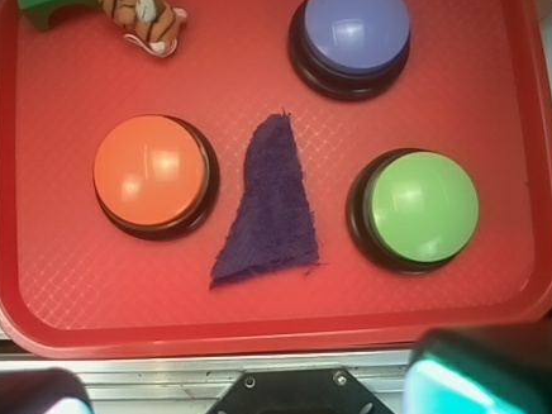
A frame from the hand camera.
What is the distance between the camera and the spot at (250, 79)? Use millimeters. 340 millimeters
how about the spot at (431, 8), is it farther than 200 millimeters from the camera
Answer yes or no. yes
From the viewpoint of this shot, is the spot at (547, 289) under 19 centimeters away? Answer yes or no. no
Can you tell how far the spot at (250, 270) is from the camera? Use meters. 0.316 meters
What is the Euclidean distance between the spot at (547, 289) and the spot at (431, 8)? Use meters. 0.247 meters
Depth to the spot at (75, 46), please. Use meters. 0.338 meters
